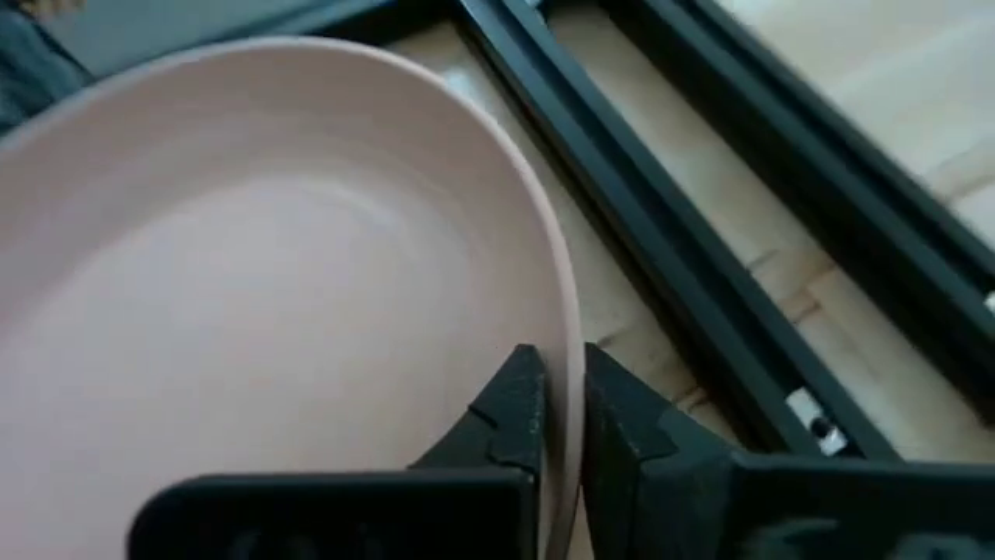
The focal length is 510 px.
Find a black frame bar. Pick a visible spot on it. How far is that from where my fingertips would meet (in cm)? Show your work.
Where the fingertips would meet: pixel (557, 366), depth ≈ 10.9 cm
Black frame bar: pixel (913, 257), depth ≈ 12.9 cm
Forward = object depth - fingertip depth = 12.9 - 10.9 = 2.0 cm
Right of the fingertips ≈ 9.4 cm
Down from the fingertips ≈ -2.4 cm
Straight-line distance = √(forward² + right² + down²) = √(2.0² + 9.4² + (-2.4)²) = 9.9 cm
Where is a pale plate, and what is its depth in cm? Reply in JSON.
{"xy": [285, 263], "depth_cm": 14.7}
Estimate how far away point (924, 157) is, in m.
0.15
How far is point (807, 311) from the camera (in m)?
0.14
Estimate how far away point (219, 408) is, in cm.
13.4
